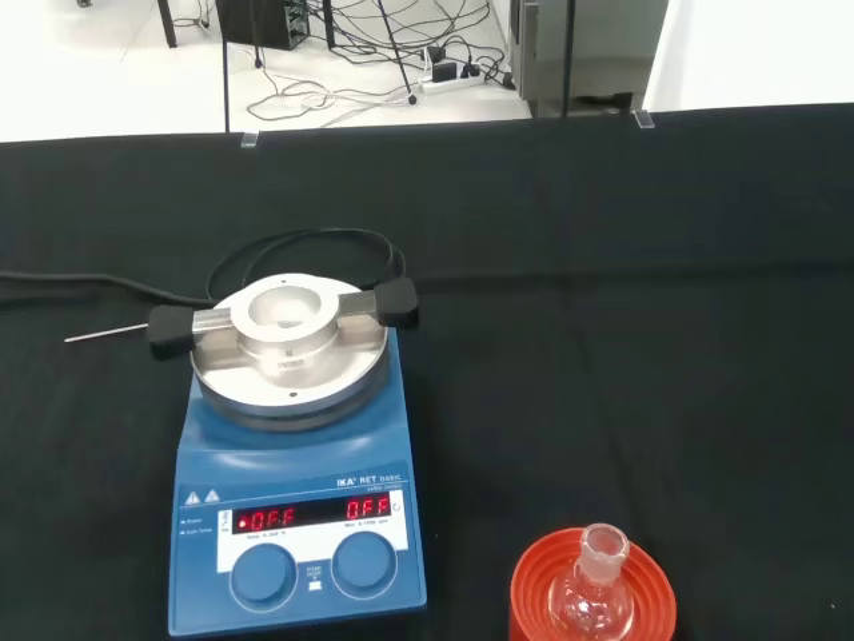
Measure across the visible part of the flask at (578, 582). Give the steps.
Physical size ≈ 4.2 cm
Endpoints: (553, 582), (625, 582)
Size in pixels = 625 - 553 = 72 px
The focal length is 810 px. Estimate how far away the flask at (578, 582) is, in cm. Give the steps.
Depth = focal length · physical size / size in pixels = 810 · 4.2 / 72 = 47.2 cm
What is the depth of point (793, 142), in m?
0.990
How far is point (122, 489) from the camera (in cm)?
60.3
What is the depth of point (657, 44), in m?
2.300
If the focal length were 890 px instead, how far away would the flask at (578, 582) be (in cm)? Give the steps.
Depth = focal length · physical size / size in pixels = 890 · 4.2 / 72 = 51.9 cm
